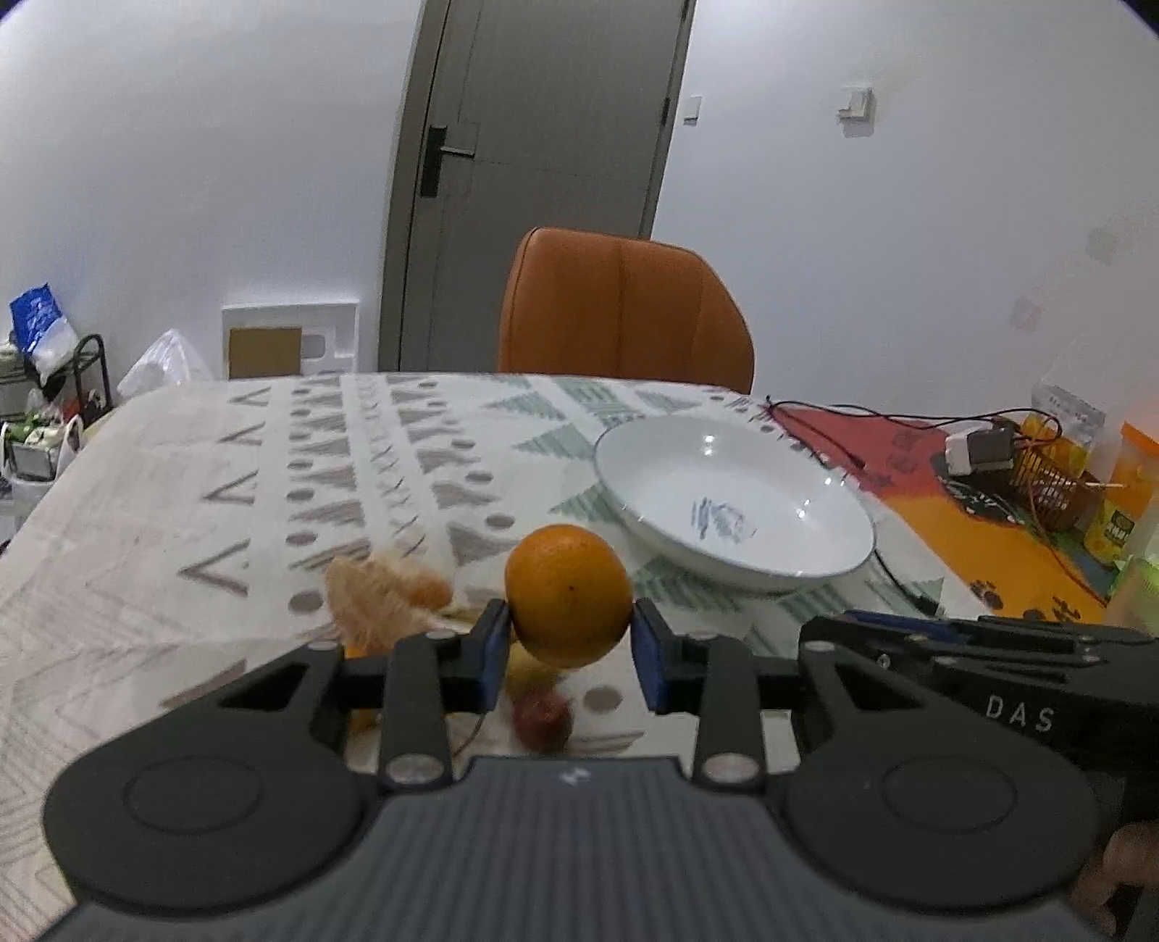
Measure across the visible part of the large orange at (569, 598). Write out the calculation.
Real size ≈ 4.0 cm
Opposite edges: (553, 525), (585, 664)
Apparent size = √((585 − 553)² + (664 − 525)²) = 143 px
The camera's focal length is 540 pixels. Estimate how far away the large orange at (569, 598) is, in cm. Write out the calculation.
Depth = focal length × real size / apparent size = 540 × 4.0 / 143 = 15.1 cm
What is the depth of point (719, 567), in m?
0.285
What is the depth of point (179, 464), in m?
0.322
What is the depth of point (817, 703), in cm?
7.7
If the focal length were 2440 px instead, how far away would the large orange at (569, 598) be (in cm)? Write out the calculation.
Depth = focal length × real size / apparent size = 2440 × 4.0 / 143 = 68.3 cm
